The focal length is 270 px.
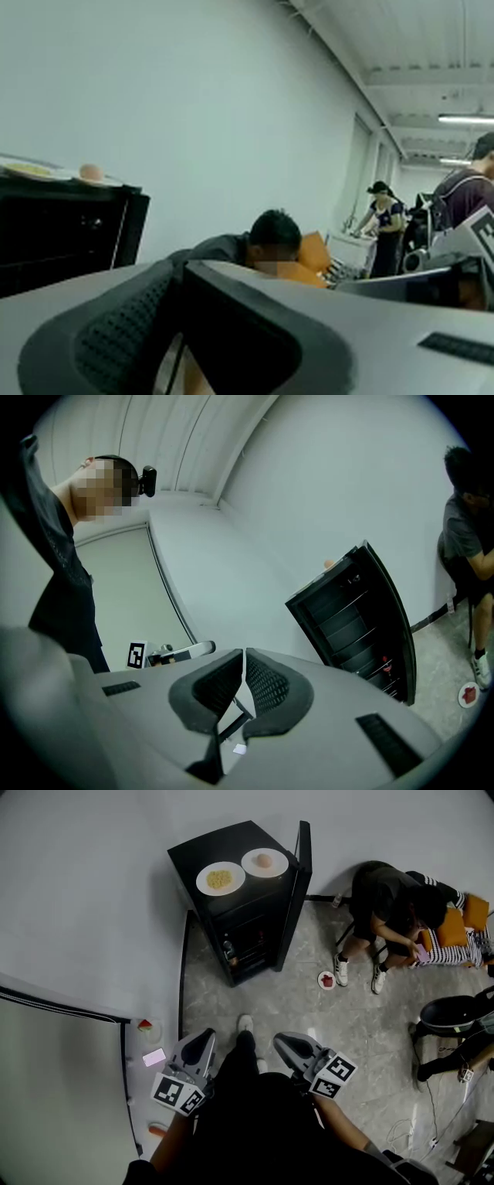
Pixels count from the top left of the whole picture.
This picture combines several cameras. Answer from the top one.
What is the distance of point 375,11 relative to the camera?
6.448 feet

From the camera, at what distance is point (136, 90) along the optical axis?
110.9cm

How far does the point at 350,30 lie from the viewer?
7.610ft

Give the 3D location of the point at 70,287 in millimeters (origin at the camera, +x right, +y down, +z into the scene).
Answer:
(-59, 35, 82)

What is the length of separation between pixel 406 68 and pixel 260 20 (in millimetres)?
2112

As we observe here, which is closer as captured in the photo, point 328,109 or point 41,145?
point 41,145

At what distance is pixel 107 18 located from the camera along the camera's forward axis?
0.892m

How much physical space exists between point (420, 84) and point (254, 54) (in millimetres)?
2217

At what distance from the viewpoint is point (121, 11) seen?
0.929 meters

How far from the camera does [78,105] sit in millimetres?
927

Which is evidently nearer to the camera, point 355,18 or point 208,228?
point 208,228

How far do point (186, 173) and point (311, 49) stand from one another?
5.726ft

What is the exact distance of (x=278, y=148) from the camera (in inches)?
84.52

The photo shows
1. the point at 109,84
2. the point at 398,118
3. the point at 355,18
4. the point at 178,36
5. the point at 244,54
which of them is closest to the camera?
the point at 109,84

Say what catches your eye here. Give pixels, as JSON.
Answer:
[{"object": "fridge", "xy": [23, 235]}]

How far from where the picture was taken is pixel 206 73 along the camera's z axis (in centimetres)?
141.2

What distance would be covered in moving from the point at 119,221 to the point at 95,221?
0.210 ft

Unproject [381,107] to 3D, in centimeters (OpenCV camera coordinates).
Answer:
(206.5, -124.3, 387.1)
